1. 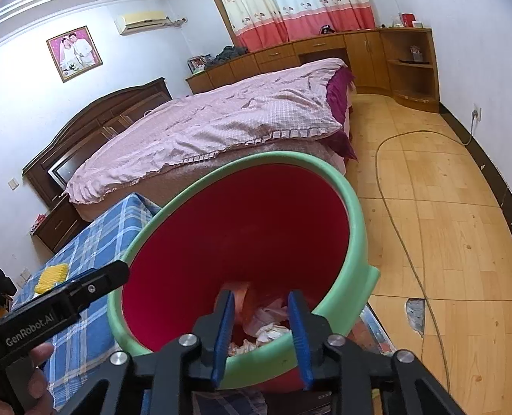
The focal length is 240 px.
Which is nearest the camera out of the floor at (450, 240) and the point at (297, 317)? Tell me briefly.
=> The closer one is the point at (297, 317).
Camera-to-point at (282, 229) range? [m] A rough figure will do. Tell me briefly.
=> Close to 0.31 meters.
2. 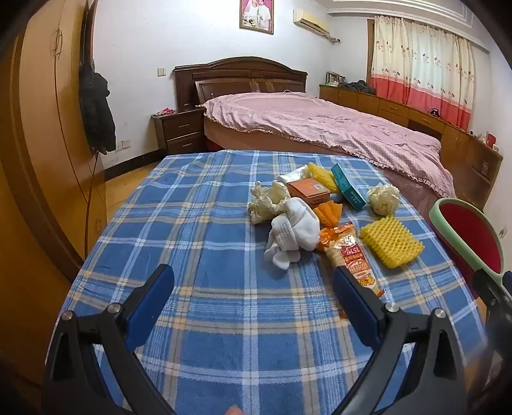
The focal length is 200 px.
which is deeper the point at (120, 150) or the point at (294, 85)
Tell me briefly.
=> It would be the point at (294, 85).
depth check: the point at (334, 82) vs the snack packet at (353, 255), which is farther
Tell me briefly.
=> I think the point at (334, 82).
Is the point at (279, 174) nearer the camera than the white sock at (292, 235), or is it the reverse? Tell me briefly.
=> The white sock at (292, 235) sits closer.
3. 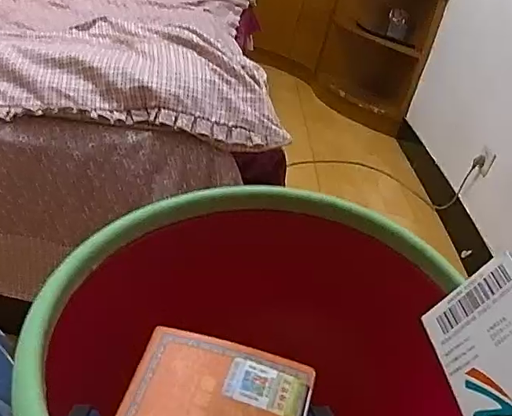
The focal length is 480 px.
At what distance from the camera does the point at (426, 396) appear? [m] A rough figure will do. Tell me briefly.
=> It's about 0.27 meters away.
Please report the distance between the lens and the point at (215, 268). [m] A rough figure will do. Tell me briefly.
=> It's about 0.29 meters away.
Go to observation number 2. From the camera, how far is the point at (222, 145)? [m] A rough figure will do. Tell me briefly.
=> I'd say 1.58 meters.
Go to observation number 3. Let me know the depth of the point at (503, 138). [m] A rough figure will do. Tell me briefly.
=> The point at (503, 138) sits about 1.44 meters away.
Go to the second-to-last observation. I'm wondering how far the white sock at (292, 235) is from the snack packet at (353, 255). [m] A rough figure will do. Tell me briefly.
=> roughly 0.07 meters
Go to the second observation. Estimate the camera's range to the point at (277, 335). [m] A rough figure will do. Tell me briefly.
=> 0.15 meters or so.
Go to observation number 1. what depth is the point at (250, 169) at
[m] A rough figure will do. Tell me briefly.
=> 0.28 meters from the camera.
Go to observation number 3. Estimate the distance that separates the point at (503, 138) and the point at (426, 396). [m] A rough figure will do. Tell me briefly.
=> 1.42 meters
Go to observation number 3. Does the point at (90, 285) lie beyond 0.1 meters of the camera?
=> yes
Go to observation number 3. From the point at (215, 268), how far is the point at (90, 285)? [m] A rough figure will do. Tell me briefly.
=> Estimated: 0.09 meters.
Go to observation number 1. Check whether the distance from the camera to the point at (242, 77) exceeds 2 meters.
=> yes
